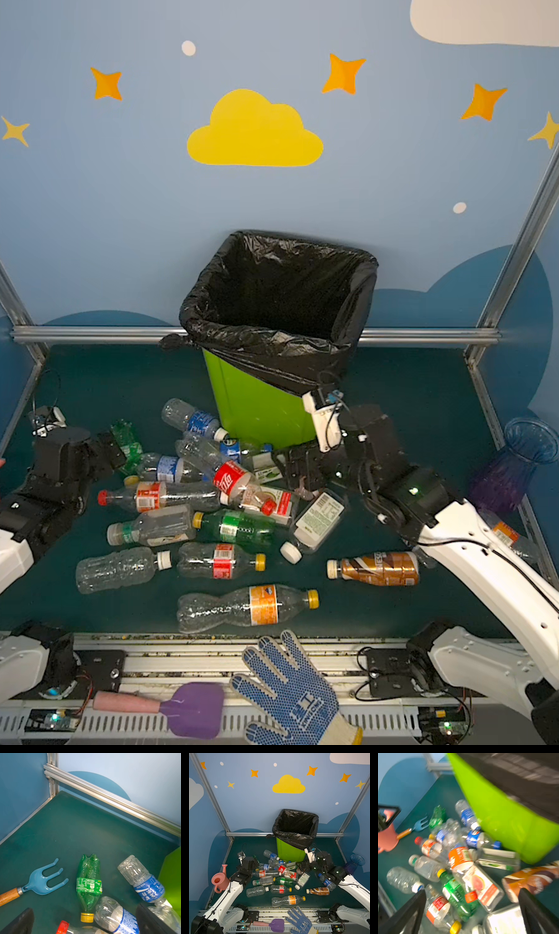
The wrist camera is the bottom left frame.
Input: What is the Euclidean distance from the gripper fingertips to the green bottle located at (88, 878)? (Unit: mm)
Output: 169 millimeters
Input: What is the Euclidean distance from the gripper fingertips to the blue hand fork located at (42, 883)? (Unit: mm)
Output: 201 millimeters
